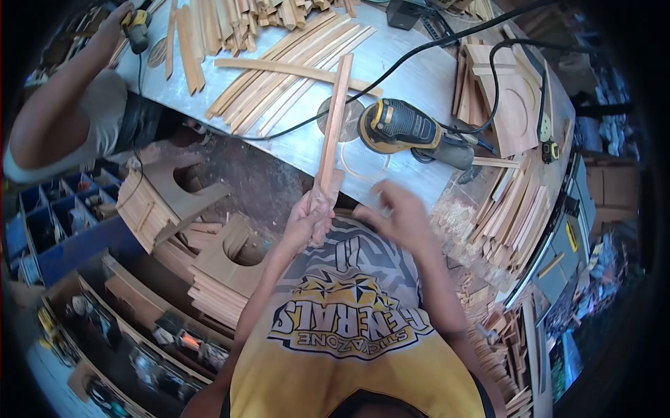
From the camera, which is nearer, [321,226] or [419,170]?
[321,226]

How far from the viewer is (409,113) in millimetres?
310

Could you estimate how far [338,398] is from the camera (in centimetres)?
14.7

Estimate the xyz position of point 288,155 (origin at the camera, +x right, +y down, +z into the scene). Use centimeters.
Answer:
(-8.5, -14.3, 46.2)

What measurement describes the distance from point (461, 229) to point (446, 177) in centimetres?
16.2

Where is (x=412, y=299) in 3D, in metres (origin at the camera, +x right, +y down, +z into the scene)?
(0.175, 0.162, 0.391)

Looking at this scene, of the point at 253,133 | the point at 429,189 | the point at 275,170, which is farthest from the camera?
the point at 275,170

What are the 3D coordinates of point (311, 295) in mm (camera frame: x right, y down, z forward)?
(-20, 101, 275)

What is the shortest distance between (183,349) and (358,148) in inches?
41.85

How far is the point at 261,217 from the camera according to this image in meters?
1.37

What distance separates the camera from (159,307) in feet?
2.41

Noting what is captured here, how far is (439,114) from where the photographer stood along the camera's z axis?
1.405ft

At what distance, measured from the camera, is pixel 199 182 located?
1.28 m

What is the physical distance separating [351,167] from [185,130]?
0.91 meters

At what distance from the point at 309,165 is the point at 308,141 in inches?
2.09

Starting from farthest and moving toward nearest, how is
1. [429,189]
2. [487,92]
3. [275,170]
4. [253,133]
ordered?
1. [275,170]
2. [429,189]
3. [253,133]
4. [487,92]

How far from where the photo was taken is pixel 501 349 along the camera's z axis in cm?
124.1

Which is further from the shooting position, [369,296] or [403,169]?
[403,169]

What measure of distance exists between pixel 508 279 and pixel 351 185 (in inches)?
27.90

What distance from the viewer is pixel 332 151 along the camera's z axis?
0.38 m

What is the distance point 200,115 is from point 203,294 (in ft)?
2.80

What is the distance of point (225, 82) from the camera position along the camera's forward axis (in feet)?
1.30
